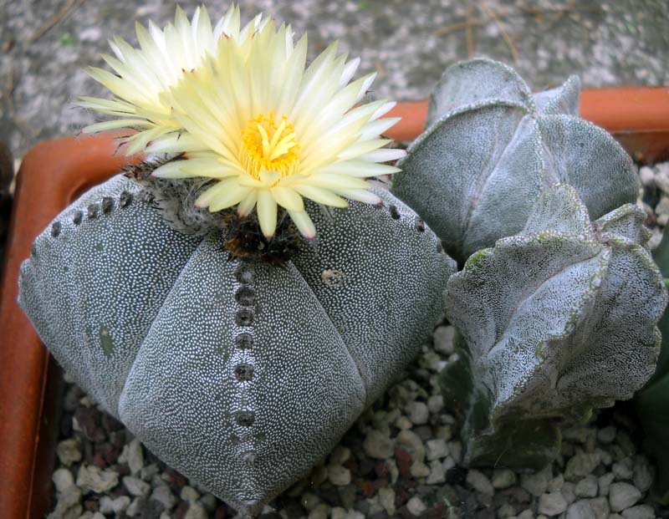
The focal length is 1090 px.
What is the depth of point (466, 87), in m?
0.301
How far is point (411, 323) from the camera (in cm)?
26.4
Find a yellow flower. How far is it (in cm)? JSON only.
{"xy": [278, 128], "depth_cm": 22.5}
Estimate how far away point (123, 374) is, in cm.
25.3
